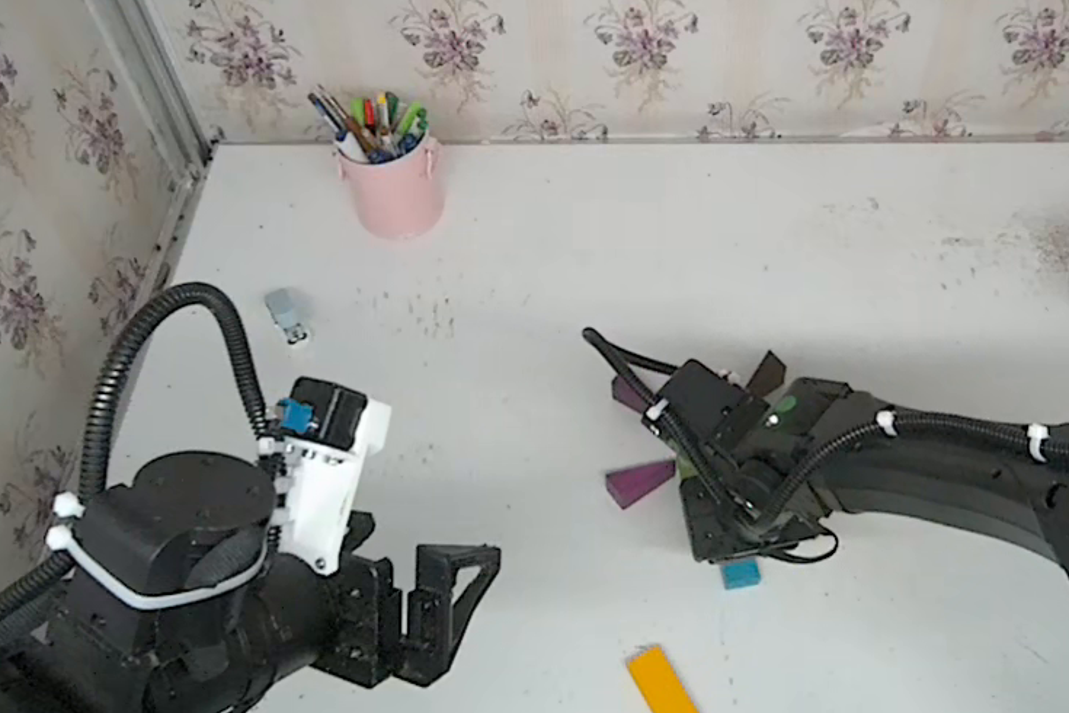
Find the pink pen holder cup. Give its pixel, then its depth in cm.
(394, 211), 112.9 cm
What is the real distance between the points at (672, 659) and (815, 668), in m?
0.12
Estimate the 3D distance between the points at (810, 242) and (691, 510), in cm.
39.5
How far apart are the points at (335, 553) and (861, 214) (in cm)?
76.3
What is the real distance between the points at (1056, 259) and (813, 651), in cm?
50.5
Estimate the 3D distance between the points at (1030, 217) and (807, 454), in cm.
62.8
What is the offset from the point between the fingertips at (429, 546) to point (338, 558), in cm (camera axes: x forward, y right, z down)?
-10.3, -2.2, -2.3
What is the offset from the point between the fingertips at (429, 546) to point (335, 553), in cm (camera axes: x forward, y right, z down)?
-10.3, -2.3, -2.5
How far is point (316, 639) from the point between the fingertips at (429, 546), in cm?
11.7
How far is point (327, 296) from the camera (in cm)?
108.6
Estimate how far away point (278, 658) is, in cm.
49.2
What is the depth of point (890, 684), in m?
0.85
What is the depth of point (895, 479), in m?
0.60
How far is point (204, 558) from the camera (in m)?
0.42
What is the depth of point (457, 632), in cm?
56.1
